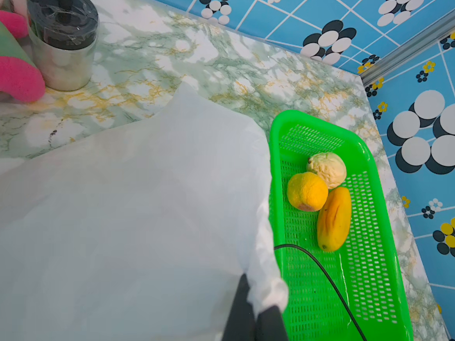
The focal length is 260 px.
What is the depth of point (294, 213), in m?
0.494
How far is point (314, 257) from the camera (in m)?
0.482
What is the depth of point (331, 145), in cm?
53.7
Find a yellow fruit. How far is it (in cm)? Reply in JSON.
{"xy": [334, 220], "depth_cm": 48.1}
